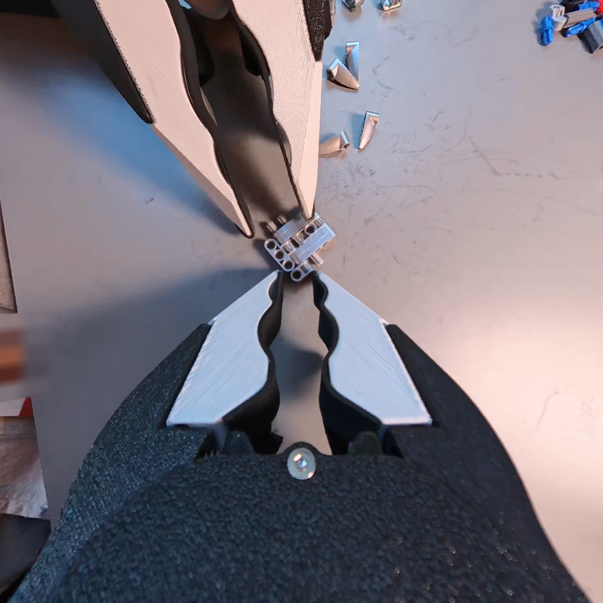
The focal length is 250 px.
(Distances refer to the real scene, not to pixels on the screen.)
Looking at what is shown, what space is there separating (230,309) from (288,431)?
8.8 centimetres

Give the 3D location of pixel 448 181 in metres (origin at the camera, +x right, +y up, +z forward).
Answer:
(0.094, 0.076, 0.161)

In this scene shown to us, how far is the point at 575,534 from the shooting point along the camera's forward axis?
143mm

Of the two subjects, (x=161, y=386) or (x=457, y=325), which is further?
(x=457, y=325)

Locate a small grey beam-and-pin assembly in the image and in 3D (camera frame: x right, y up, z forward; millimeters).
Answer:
[298,249], at (-2, 31, 153)

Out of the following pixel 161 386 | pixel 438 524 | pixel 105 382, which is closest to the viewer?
pixel 438 524

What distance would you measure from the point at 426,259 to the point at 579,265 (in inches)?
3.73

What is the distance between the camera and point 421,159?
16.2 cm

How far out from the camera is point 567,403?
0.491 feet

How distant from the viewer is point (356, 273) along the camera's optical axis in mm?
156

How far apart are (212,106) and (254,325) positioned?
6.24 inches

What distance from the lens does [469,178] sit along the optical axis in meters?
0.161

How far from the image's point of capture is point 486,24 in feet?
0.558

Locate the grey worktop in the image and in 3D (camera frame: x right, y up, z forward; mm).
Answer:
(457,228), at (98, 46, 159)

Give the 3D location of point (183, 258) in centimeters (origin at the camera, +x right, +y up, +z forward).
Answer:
(-7.3, 2.7, 15.7)

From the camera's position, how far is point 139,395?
6.9 centimetres

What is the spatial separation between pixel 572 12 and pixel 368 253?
20.5 cm

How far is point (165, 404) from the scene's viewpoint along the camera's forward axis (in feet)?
0.221

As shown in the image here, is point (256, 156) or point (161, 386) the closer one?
point (161, 386)
